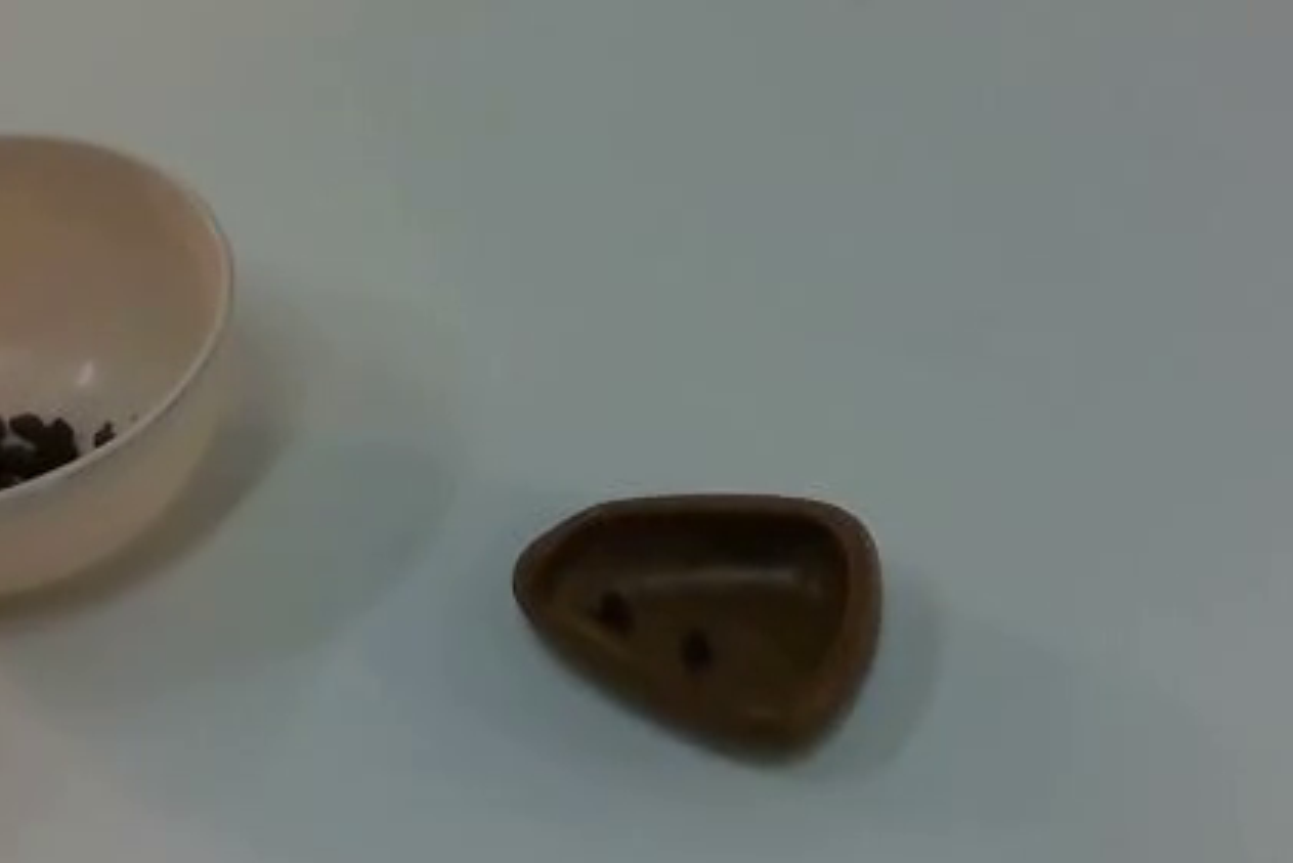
[request] What gripper opening do I need for the cup at 704,609? Use cm.
[reply] approximately 9 centimetres
